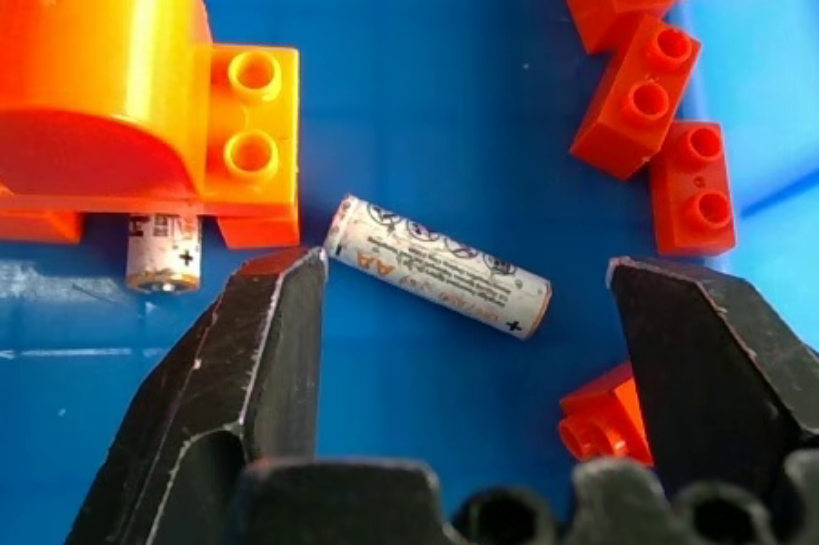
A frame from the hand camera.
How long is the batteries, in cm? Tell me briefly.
Maybe 4.7 cm.

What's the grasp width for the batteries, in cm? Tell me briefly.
Looks like 1.4 cm.

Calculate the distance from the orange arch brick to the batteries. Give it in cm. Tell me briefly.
Around 7.8 cm, point to point.

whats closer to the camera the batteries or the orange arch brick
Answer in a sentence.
The orange arch brick sits closer.

